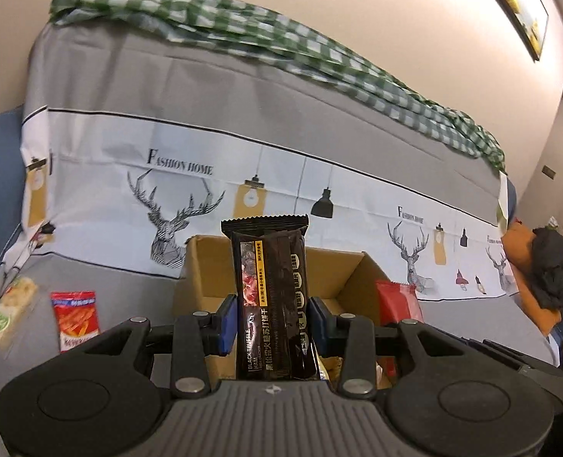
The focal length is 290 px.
Checking: how far is the deer-print cloth at pixel (x=245, y=192) from my camera right now?
(A) 56 cm (B) 114 cm (C) 80 cm (D) 162 cm
(A)
Distance of the green checked cloth at pixel (x=283, y=50) from the lens?
(A) 50 cm (B) 189 cm (C) 97 cm
(A)
Could you tell me how far apart the green checked cloth at pixel (x=283, y=50) and the spot at (x=481, y=248) really are?
(A) 177 cm (B) 544 cm (C) 310 cm (D) 101 cm
(D)
Is the gap between the camera and the red-and-white snack bag at pixel (x=77, y=321) smaller than 20 cm?
(A) No (B) Yes
(A)
The spot at (x=30, y=260) closer than the spot at (x=230, y=211)?
(A) Yes (B) No
(A)
Under 20 cm from the camera, the spot at (x=130, y=254)?
(A) No (B) Yes
(A)
